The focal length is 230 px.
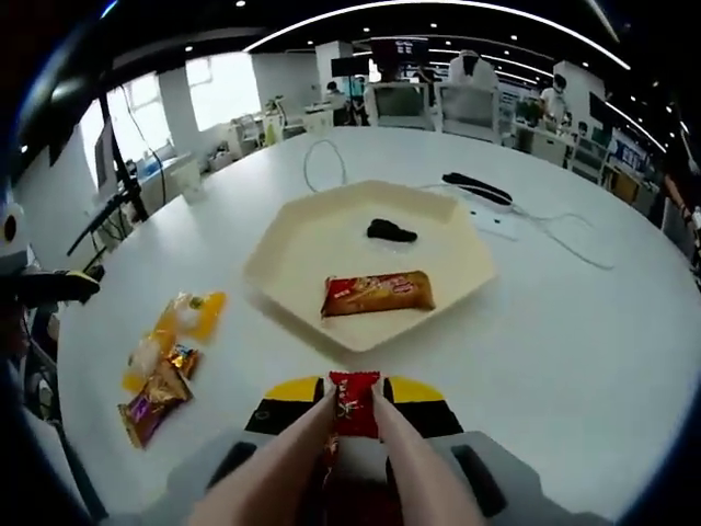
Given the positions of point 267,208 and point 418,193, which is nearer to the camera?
point 418,193

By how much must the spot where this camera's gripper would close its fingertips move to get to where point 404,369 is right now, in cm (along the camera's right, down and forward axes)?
(2.1, 0.7, 0.9)

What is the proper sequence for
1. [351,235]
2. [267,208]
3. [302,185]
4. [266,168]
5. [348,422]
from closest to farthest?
1. [348,422]
2. [351,235]
3. [267,208]
4. [302,185]
5. [266,168]

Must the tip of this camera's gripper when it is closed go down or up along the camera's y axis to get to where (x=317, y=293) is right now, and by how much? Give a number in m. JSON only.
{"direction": "up", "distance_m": 0.038}

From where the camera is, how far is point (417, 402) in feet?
0.26

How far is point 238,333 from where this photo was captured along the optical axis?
0.17 m

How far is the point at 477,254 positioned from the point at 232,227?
0.984ft

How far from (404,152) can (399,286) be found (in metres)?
0.42

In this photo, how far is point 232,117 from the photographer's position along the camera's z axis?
3.52 metres

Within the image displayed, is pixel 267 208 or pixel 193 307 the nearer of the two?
pixel 193 307

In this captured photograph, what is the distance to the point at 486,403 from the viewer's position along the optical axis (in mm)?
110

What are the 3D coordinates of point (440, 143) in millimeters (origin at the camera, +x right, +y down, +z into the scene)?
(246, -365, 552)

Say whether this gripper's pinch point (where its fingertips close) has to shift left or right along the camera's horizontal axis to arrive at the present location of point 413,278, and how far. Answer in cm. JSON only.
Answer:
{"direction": "right", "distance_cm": 3.3}

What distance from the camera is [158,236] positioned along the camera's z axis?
1.048ft

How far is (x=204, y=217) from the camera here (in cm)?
33.4

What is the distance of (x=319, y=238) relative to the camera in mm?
237

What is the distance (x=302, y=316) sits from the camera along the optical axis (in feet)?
0.45

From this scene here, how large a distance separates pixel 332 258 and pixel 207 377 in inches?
5.93

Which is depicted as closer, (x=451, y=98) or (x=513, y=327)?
(x=513, y=327)

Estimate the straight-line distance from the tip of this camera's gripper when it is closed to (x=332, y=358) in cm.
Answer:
3.2

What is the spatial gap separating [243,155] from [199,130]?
3.806ft

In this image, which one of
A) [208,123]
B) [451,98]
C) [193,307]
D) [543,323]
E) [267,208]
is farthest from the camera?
[208,123]

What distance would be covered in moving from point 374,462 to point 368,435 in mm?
18

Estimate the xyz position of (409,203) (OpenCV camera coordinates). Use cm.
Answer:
(6.2, -7.8, 25.1)

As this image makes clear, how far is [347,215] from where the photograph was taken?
262 mm

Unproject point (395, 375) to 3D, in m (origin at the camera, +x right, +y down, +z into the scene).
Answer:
(0.026, 0.065, 0.134)

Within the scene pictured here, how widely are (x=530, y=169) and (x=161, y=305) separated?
766 mm
